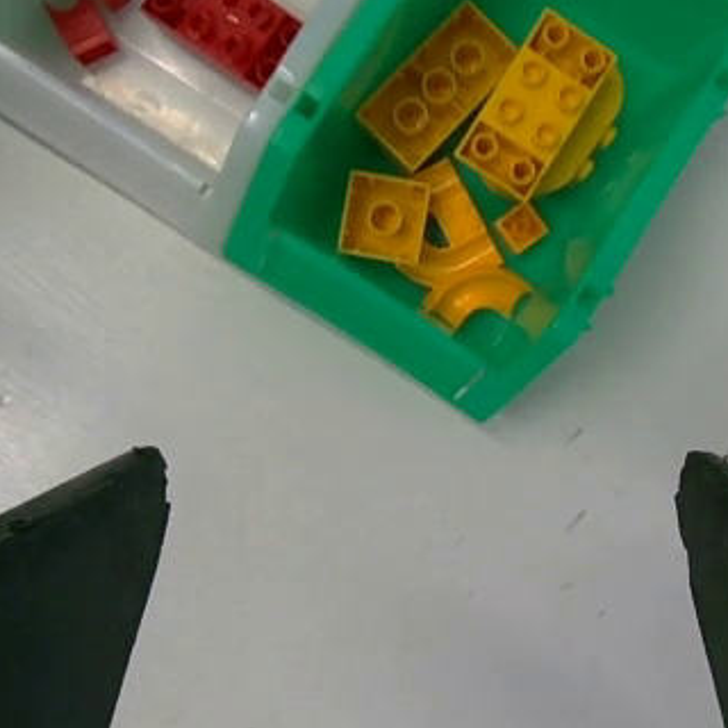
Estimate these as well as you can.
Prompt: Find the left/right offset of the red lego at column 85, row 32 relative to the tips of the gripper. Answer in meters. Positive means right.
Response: -0.137

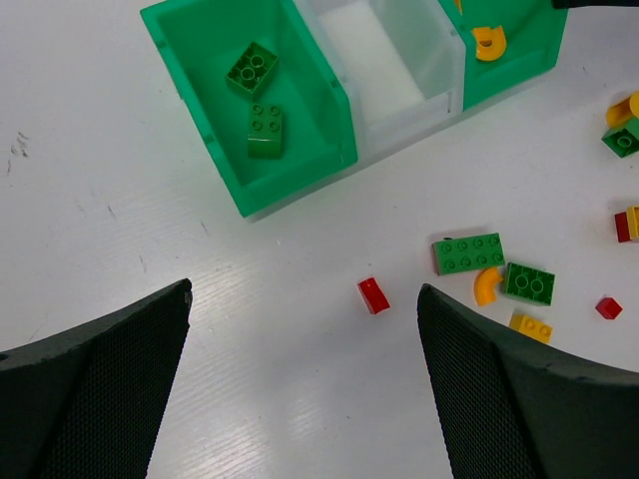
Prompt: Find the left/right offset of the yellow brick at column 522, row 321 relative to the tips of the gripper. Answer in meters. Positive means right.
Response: 0.199

